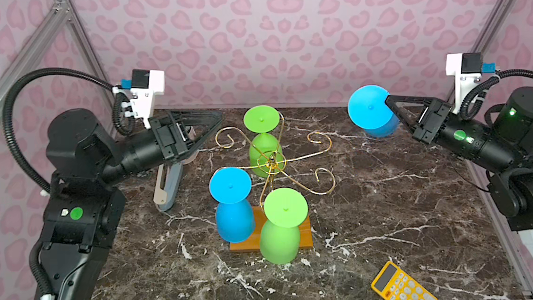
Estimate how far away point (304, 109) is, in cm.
122.2
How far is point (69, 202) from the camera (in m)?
0.44
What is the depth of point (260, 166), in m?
0.68
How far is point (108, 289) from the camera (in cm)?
84.7
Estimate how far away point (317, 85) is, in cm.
118.6
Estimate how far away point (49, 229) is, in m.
0.42
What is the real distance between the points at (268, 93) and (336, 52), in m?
0.27
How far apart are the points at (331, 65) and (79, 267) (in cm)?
92.7
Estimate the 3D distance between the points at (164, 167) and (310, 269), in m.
0.50
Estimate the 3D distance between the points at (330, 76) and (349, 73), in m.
0.06
